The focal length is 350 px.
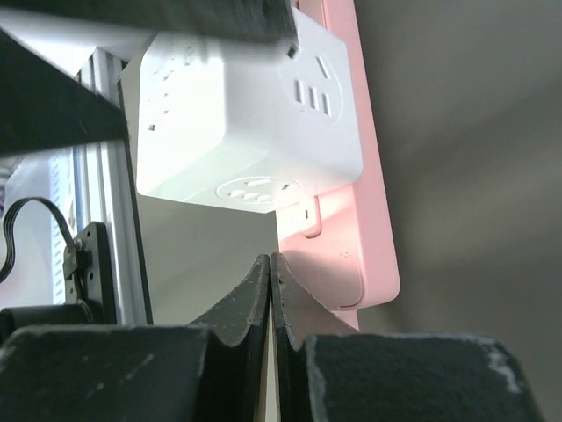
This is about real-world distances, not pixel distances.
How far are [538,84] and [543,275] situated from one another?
2.64 inches

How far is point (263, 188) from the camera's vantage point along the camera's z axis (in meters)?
0.12

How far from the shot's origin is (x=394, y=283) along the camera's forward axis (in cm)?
12.8

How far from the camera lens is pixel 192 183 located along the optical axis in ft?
0.36

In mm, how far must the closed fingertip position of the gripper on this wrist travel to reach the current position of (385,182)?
61

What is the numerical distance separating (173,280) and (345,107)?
17.5cm

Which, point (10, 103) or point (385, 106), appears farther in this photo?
point (385, 106)

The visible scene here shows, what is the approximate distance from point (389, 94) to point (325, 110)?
0.06m

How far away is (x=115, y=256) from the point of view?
0.29 metres

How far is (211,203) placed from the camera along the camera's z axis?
0.13m

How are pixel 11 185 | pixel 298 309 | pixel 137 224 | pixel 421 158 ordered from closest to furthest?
pixel 298 309 < pixel 421 158 < pixel 137 224 < pixel 11 185

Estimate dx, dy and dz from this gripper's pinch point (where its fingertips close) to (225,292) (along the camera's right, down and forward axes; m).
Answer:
(-0.030, 0.027, 0.058)

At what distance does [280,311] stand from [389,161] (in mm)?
95

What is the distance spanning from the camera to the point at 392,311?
0.14 meters

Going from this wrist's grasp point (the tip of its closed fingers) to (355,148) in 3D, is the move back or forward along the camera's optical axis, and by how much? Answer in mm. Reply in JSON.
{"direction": "back", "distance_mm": 26}

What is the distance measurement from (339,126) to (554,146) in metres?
0.07

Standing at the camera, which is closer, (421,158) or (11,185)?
(421,158)

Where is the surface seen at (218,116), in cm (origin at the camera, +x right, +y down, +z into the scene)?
(-1.6, -2.5, 8.9)

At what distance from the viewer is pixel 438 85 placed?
0.469 ft

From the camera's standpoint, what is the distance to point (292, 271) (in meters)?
0.14

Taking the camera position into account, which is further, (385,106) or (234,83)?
(385,106)

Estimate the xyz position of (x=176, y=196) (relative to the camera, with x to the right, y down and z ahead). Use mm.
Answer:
(-37, -6, 121)

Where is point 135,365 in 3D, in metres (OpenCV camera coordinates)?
(-0.013, 0.014, 0.031)

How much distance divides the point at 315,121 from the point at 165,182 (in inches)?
2.04

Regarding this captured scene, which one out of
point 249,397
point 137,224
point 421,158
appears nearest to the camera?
point 249,397

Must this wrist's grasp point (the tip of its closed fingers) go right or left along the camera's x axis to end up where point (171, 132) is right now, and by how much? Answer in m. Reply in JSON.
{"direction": "left", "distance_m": 0.030}

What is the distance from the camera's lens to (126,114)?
321 mm
